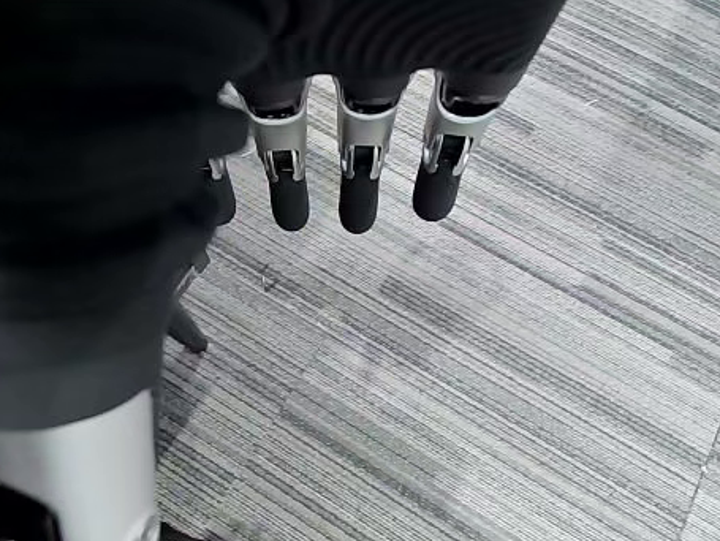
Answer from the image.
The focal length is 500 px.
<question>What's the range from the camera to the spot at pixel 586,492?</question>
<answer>0.567 meters</answer>
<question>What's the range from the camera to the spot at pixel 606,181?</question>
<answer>0.745 meters</answer>
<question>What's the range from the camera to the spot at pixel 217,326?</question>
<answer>0.621 meters</answer>
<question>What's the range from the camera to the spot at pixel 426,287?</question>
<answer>0.664 meters</answer>
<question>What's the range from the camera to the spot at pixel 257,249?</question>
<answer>0.671 meters</answer>
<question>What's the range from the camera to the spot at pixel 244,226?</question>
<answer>0.683 meters</answer>
